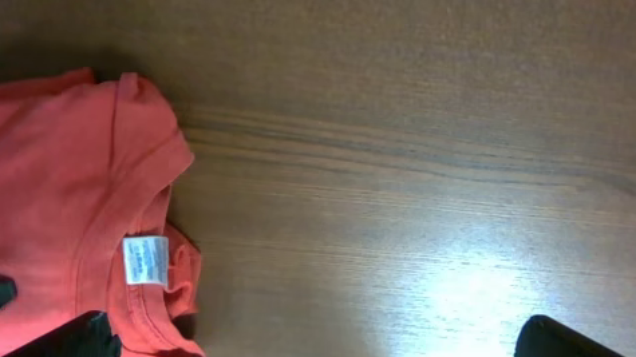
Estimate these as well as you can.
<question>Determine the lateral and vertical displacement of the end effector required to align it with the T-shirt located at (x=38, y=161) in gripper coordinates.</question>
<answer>Left by 18.0 cm, down by 3.5 cm</answer>
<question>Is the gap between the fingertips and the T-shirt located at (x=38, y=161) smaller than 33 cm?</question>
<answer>Yes</answer>
